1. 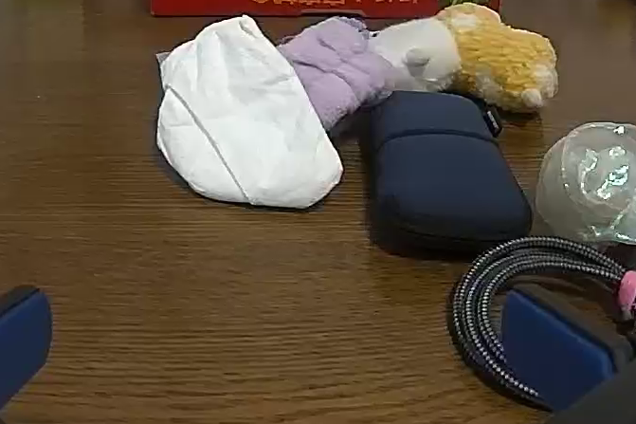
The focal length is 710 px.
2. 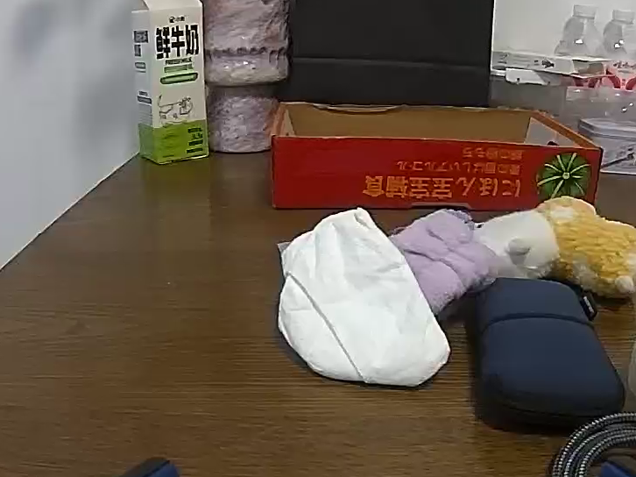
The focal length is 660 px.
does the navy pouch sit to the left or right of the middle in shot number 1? right
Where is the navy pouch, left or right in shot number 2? right
